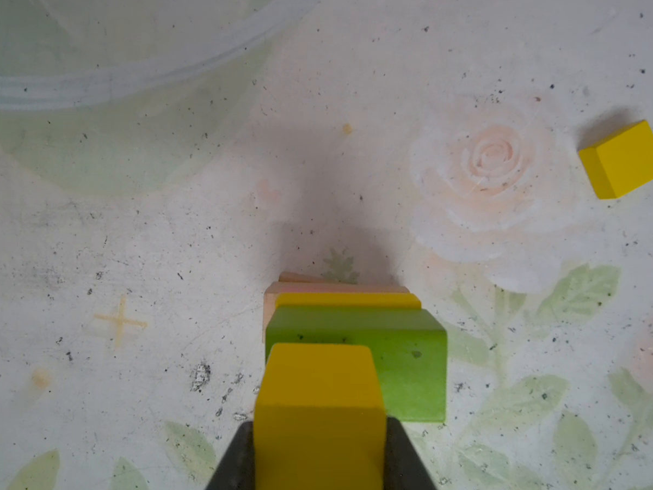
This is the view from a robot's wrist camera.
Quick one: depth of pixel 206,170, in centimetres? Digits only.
21.9
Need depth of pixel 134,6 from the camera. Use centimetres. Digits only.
21.0
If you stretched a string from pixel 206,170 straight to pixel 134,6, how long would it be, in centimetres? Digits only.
9.8
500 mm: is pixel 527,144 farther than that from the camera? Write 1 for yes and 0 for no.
0
